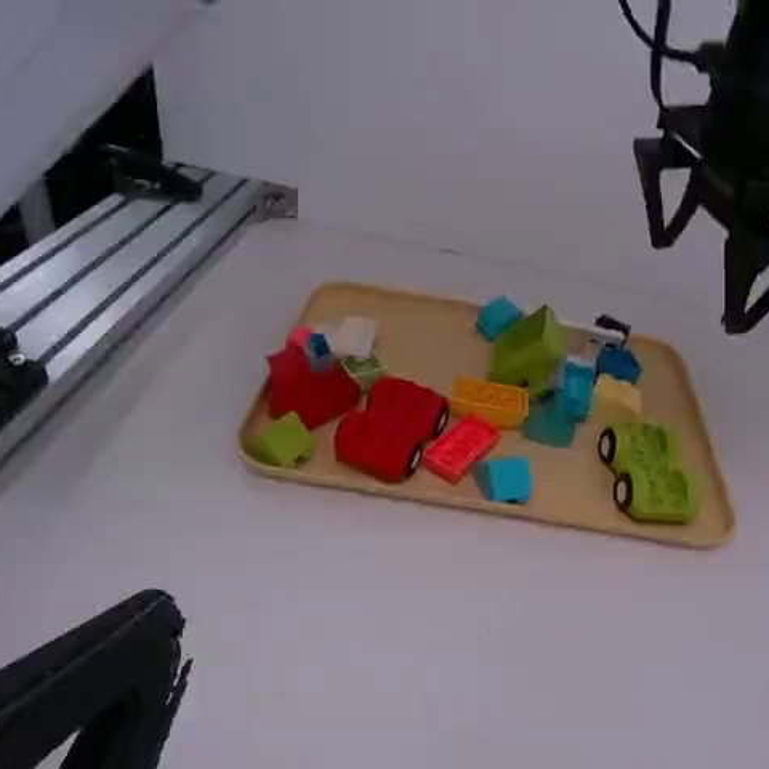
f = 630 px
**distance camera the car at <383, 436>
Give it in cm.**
45.7 cm

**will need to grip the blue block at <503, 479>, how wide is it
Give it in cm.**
4.0 cm

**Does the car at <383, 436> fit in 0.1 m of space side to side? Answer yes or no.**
yes

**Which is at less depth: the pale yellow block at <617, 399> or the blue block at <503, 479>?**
the blue block

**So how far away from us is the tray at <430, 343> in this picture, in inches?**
23.5 in

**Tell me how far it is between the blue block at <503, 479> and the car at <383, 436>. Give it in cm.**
9.2 cm

